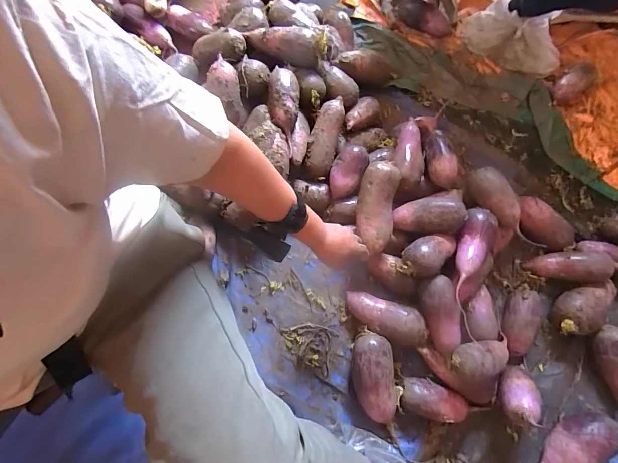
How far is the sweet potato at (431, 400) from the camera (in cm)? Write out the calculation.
Edge pixels: (403, 385), (466, 417)
True span: about 13.9 cm
Apparent span = sqrt((466 - 403)^2 + (417 - 385)^2) = 71 px
Focal length: about 320 px
Distance from the camera = focal length * true span / apparent span = 320 * 13.9 / 71 = 62.6 cm
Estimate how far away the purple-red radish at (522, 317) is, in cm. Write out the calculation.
Edge pixels: (528, 288), (513, 356)
True span: about 14.5 cm
Apparent span = sqrt((528 - 513)^2 + (356 - 288)^2) = 70 px
Distance from the camera = focal length * true span / apparent span = 320 * 14.5 / 70 = 66.3 cm
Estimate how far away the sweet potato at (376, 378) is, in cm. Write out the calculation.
Edge pixels: (369, 332), (377, 422)
True span: about 18.0 cm
Apparent span = sqrt((377 - 369)^2 + (422 - 332)^2) = 90 px
Distance from the camera = focal length * true span / apparent span = 320 * 18.0 / 90 = 64.0 cm
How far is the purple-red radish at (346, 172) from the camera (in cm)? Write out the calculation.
Edge pixels: (357, 144), (333, 200)
True span: about 13.6 cm
Apparent span = sqrt((357 - 333)^2 + (200 - 144)^2) = 61 px
Distance from the camera = focal length * true span / apparent span = 320 * 13.6 / 61 = 71.3 cm
